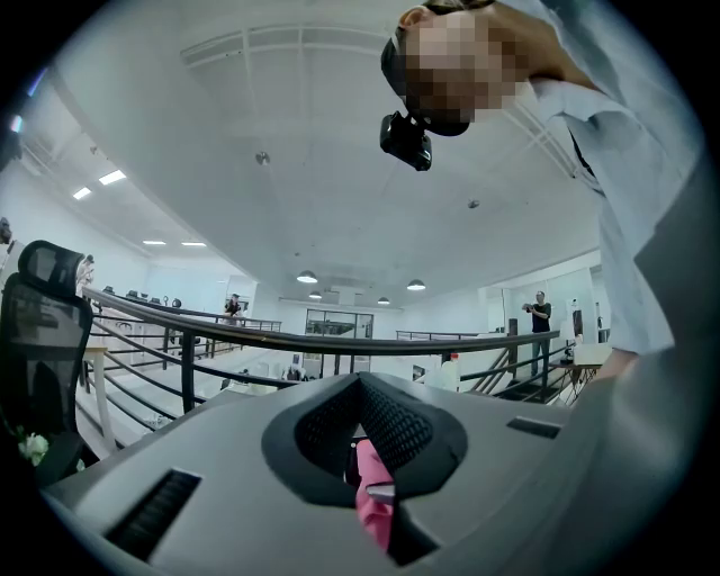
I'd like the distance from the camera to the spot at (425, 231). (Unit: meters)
About 4.064 meters from the camera.
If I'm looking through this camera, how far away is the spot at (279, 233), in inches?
173.7 inches, roughly.
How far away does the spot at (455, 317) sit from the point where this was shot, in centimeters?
Looks like 511.8 centimeters.
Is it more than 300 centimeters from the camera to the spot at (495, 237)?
Yep
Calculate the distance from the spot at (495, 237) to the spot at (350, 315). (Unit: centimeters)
Straight line: 594.6 centimeters.
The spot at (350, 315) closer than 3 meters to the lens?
Nope
